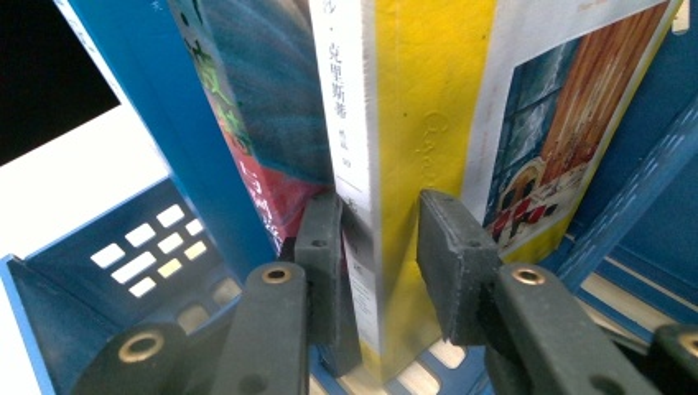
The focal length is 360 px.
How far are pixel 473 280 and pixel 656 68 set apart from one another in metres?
0.18

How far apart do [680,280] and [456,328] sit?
219mm

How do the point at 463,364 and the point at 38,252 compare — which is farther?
the point at 463,364

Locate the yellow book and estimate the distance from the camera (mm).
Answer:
(427, 124), 84 mm

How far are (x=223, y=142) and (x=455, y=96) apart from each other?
10.1 centimetres

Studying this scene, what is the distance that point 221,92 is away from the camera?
6.7 cm

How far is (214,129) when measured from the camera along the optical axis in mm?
144

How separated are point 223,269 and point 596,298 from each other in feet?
0.77

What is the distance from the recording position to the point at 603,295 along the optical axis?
8.43 inches

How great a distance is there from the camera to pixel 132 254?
190 mm

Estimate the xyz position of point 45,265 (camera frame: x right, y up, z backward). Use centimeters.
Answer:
(-13.8, -3.1, -16.2)

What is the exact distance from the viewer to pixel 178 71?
12.3 cm

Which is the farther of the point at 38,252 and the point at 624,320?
the point at 624,320

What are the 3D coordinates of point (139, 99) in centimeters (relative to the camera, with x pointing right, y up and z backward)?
(-7.1, 3.3, -12.1)

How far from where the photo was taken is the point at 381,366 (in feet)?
0.54

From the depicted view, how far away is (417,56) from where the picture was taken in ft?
0.23

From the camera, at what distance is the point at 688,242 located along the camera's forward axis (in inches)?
7.71

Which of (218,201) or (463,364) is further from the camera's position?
(463,364)
